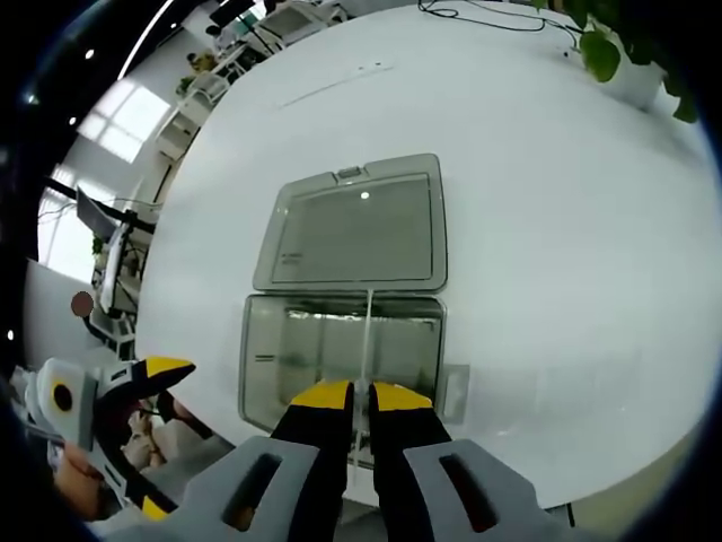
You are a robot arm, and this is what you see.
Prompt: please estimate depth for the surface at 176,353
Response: 0.313 m

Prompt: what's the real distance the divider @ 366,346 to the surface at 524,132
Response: 0.264 m

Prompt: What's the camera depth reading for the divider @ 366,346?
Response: 0.182 m

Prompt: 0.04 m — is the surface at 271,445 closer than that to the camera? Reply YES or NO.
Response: NO

